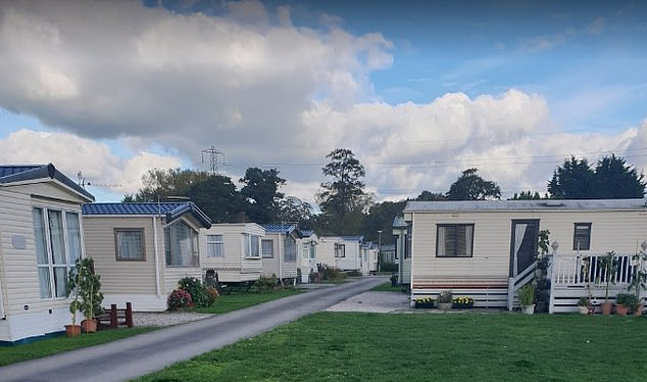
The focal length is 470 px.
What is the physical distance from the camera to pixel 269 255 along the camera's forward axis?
82.9 ft

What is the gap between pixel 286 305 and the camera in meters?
15.1

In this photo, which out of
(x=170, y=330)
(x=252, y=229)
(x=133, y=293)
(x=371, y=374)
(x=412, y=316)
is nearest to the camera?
(x=371, y=374)

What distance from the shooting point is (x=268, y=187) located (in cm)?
4669

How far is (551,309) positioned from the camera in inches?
499

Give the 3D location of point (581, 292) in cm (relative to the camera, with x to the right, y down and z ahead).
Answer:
(698, 275, 1264)

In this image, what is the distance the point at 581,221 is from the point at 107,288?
47.2 ft

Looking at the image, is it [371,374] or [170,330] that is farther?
[170,330]

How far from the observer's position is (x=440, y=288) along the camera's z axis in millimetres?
14359

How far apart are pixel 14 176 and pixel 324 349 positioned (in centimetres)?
642

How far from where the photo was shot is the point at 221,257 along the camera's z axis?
2102 centimetres

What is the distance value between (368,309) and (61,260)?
814 centimetres

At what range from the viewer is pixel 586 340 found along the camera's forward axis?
8.24 m

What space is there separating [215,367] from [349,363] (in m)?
1.85

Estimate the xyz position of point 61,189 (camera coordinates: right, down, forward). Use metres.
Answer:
(-5.59, -0.03, 9.96)

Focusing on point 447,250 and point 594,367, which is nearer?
point 594,367

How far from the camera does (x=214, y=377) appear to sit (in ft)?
19.1

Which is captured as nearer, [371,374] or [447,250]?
[371,374]

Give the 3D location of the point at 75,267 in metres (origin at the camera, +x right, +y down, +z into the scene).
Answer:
(-5.42, 1.66, 10.19)

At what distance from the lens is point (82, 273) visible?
32.7ft

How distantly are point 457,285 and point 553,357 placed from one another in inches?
298

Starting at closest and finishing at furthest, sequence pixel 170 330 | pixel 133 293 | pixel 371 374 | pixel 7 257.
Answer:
1. pixel 371 374
2. pixel 7 257
3. pixel 170 330
4. pixel 133 293

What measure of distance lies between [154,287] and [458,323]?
8855 millimetres
